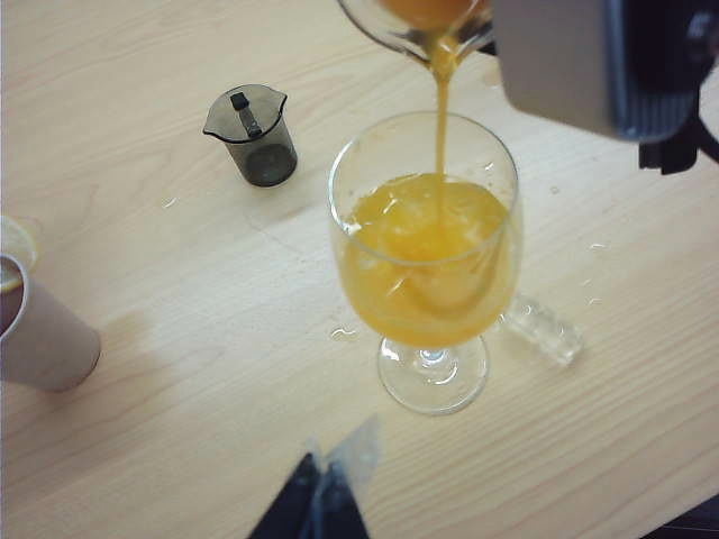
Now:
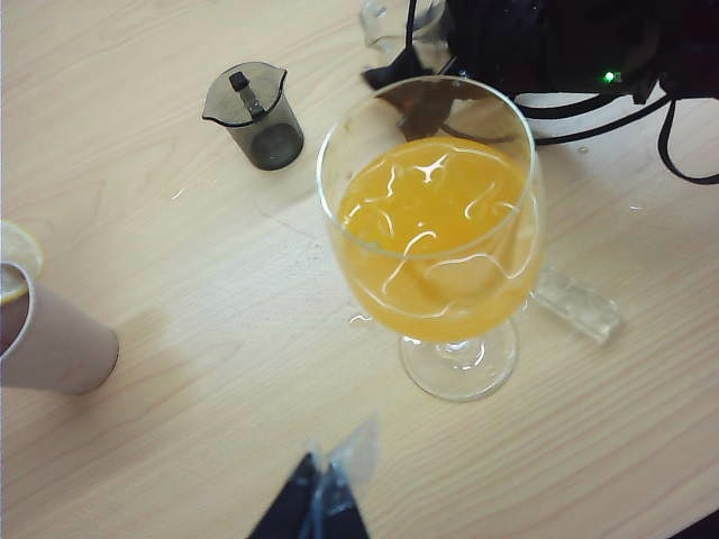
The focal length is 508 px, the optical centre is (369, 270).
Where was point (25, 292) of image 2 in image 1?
[18, 285]
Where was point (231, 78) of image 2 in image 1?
[233, 97]
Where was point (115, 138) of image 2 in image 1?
[111, 145]
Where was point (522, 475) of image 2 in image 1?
[487, 487]
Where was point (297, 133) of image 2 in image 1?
[290, 154]
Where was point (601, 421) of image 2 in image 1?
[561, 439]
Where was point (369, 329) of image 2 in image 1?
[349, 342]
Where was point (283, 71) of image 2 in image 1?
[284, 95]
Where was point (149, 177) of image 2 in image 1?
[143, 185]
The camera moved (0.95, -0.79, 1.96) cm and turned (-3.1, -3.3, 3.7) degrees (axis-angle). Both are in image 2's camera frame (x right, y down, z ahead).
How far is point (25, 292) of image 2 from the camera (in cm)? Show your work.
Same point in image 1: (18, 285)
Lens distortion: small
Corrected for the turn = (18, 285) rotated by (3.1, 3.3, -3.7) degrees = (61, 278)
Shift in x = 61 - 25 = 36 px
Pixels from centre = 61 - 369 = -308 px
Depth = (focal length × move right - pixels from centre × move ahead) / shift = (508 × 0.95 - (-308) × 1.96) / 36 = (482.6 - (-603.68)) / 36 = 1086.28 / 36 = 30.2 cm
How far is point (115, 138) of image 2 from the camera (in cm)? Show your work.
Same point in image 1: (111, 145)
Lens distortion: small
Corrected for the turn = (111, 145) rotated by (3.1, 3.3, -3.7) degrees = (135, 135)
Shift in x = 135 - 115 = 20 px
Pixels from centre = 135 - 369 = -234 px
Depth = (focal length × move right - pixels from centre × move ahead) / shift = (508 × 0.95 - (-234) × 1.96) / 20 = (482.6 - (-458.64)) / 20 = 941.24 / 20 = 47.1 cm
